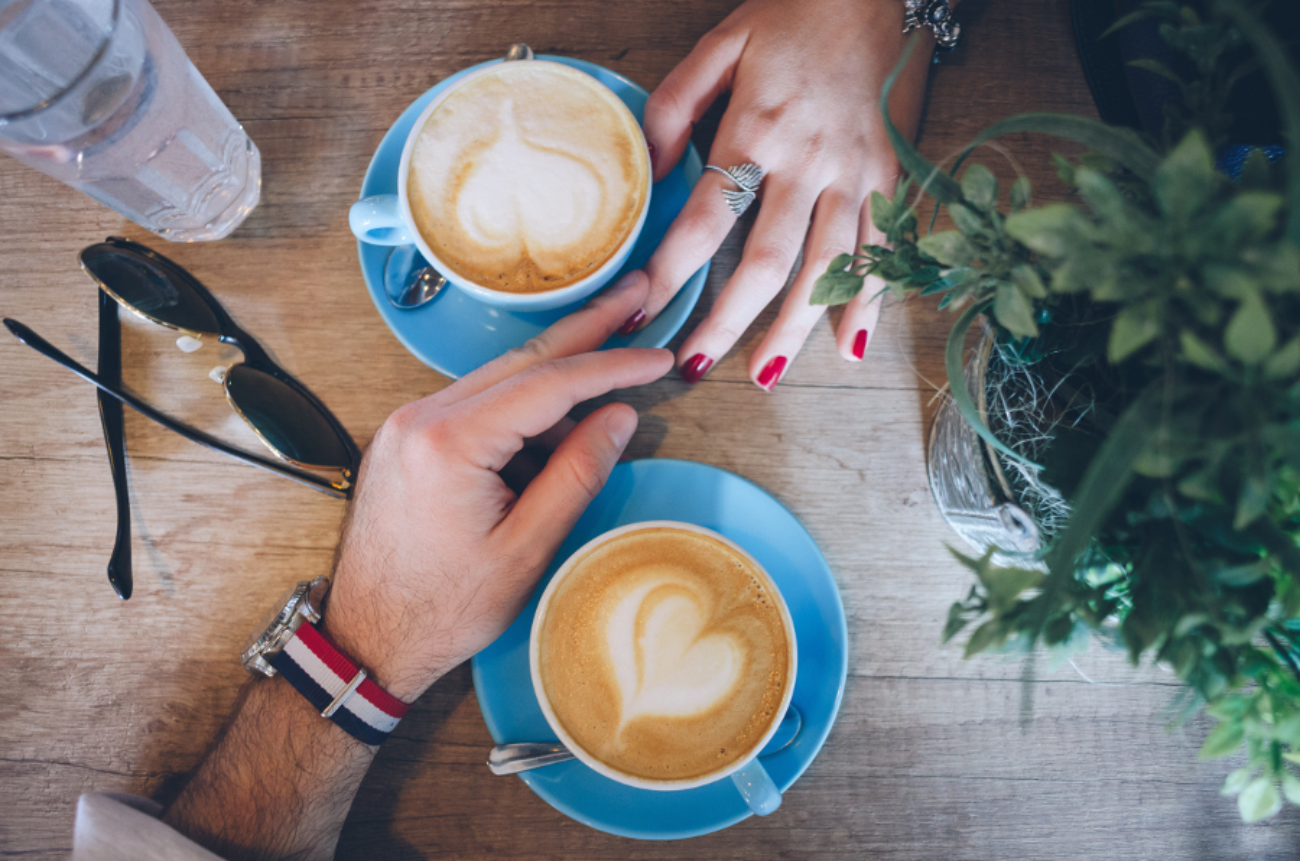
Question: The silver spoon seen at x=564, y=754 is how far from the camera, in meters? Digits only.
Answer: 0.287

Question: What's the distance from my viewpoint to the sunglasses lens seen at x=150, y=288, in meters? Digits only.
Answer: 0.326

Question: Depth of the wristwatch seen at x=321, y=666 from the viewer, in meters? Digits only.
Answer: 0.302

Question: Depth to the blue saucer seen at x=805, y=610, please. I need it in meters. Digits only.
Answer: 0.303

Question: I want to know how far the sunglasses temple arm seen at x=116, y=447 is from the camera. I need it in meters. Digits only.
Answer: 0.329

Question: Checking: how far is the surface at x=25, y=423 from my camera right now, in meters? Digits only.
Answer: 0.336

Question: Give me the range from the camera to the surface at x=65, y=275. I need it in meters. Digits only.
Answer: 0.341

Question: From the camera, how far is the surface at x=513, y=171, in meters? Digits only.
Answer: 0.303

